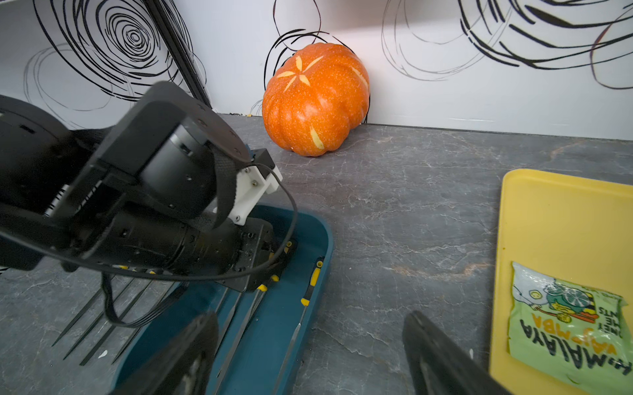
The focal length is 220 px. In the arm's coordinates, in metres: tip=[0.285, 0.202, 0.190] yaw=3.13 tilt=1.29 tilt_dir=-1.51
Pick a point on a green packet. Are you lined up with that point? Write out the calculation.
Green packet: at (568, 332)
Spot straight below the gripper: (351, 394)
Offset right in the picture: about 0.209 m
Offset up in the picture: about 0.039 m
Picture right, in the arm's axes = (cos(yaw), sin(yaw)) = (cos(3.13), sin(3.13)) = (-1.000, 0.012)
Picture up, in the arm's axes = (-sin(yaw), cos(yaw)) = (-0.012, -1.000)
Move = offset right * picture right + offset up * picture up = 0.209 * (-1.000, 0.012) + 0.039 * (-0.012, -1.000) = (-0.209, -0.036) m
New position = tip + move = (0.285, 0.202) + (-0.209, -0.036) = (0.076, 0.166) m
Length of the move = sqrt((-0.209)^2 + (-0.036)^2) = 0.212 m
Lined up (within 0.02 m)? 0.212 >= 0.02, so no
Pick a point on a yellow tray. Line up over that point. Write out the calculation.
Yellow tray: at (565, 217)
Spot straight below the gripper: (351, 394)
Offset right in the picture: about 0.296 m
Offset up in the picture: about 0.160 m
Picture right, in the arm's axes = (cos(yaw), sin(yaw)) = (cos(3.13), sin(3.13)) = (-1.000, 0.012)
Picture up, in the arm's axes = (-sin(yaw), cos(yaw)) = (-0.012, -1.000)
Move = offset right * picture right + offset up * picture up = 0.296 * (-1.000, 0.012) + 0.160 * (-0.012, -1.000) = (-0.298, -0.156) m
New position = tip + move = (0.285, 0.202) + (-0.298, -0.156) = (-0.013, 0.046) m
Length of the move = sqrt((-0.298)^2 + (-0.156)^2) = 0.336 m
Lined up to begin with (within 0.02 m)? 0.336 >= 0.02, so no
